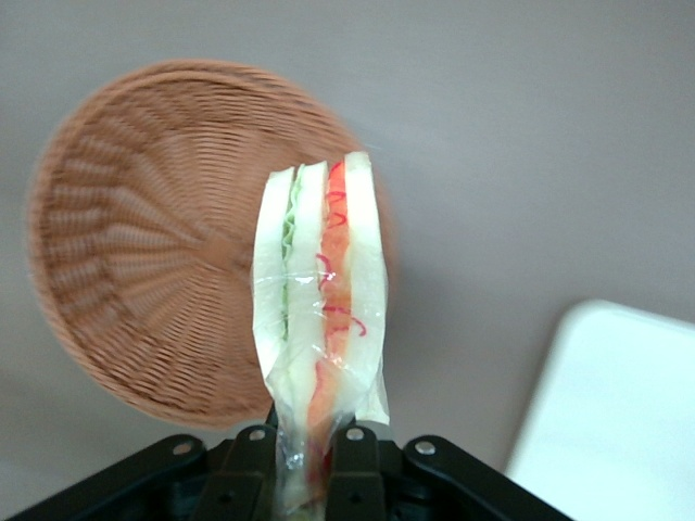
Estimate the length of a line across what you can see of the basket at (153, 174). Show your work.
Actual size ≈ 28.2 cm
Opposite edges: (116, 394), (232, 63)
Apparent size = √((232 - 116)² + (394 - 63)²) = 351 px
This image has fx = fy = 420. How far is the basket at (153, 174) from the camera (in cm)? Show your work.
Depth = focal length × actual size / apparent size = 420 × 28.2 / 351 = 33.7 cm
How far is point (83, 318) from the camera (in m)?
0.36
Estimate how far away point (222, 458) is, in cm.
11.2
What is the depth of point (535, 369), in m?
0.39
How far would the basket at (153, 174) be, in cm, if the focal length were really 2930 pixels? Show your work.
Depth = focal length × actual size / apparent size = 2930 × 28.2 / 351 = 235.4 cm
